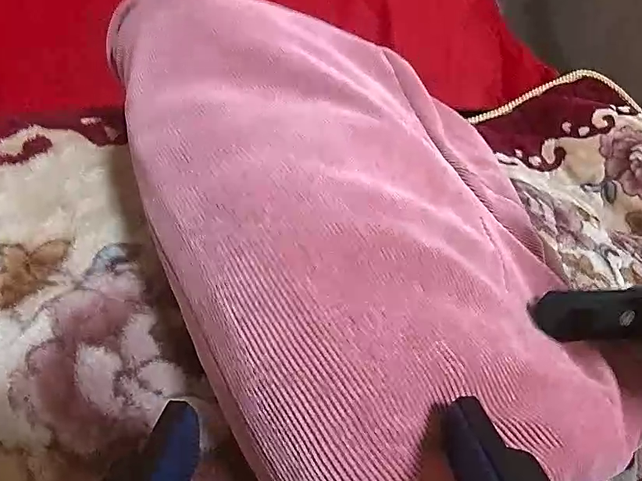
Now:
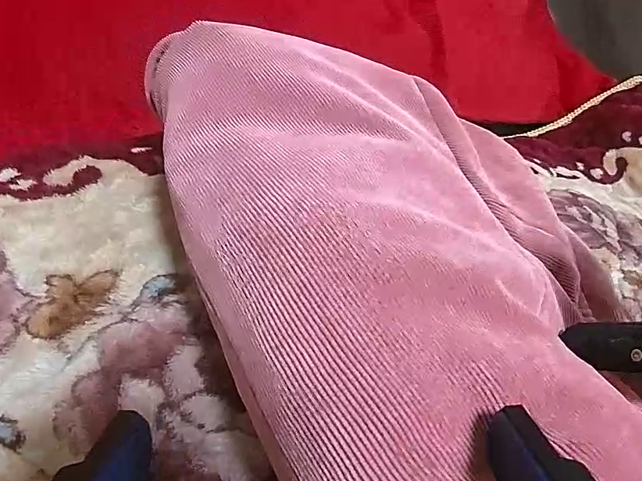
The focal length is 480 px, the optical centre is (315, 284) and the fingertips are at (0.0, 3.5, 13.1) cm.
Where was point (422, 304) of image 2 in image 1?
[388, 280]
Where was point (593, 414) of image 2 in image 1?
[552, 393]
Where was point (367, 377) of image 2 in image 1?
[332, 352]
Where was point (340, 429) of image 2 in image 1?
[304, 403]
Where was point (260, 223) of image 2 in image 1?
[227, 190]
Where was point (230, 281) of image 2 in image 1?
[194, 249]
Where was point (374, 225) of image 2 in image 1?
[342, 197]
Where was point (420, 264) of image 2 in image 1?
[388, 239]
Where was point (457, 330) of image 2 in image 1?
[422, 307]
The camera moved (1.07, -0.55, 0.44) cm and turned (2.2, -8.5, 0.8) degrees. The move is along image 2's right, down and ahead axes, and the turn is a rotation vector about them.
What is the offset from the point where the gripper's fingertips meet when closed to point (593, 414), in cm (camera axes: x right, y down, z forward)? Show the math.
Same point in image 1: (552, 393)
Lens distortion: too large to triangulate
Depth ~ 11.4 cm
Right of the camera ~ 7.8 cm
Down from the camera ~ 3.6 cm
Offset = (right, down, depth) - fingertips = (7.8, 3.6, 11.4) - (0.0, 3.5, 13.1) = (7.8, 0.1, -1.7) cm
Between the fingers? no
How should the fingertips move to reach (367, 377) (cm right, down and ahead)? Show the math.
Same point in image 1: (332, 352)
Lens distortion: small
Without the rotation = (332, 352) rotated by (-2.2, 8.5, -0.8) degrees = (406, 371)
Disparity in x = 406 - 367 = 39 px
Pixels from centre = 406 - 315 = 91 px
Depth = (focal length * move right - pixels from centre * move ahead) / disparity = (480 * 1.07 - 91 * 0.44) / 39 = (513.6 - 40.04) / 39 = 473.56 / 39 = 12.1 cm
Right of the camera = (x - centre x) * depth / focal length = (367 - 315) * 12.1 / 480 = 1.3 cm
Down from the camera = (y - centre y) * depth / focal length = (377 - 284) * 12.1 / 480 = 2.3 cm
Offset = (right, down, depth) - fingertips = (1.3, 2.3, 12.1) - (0.0, 3.5, 13.1) = (1.3, -1.2, -1.0) cm
Between the fingers? maybe
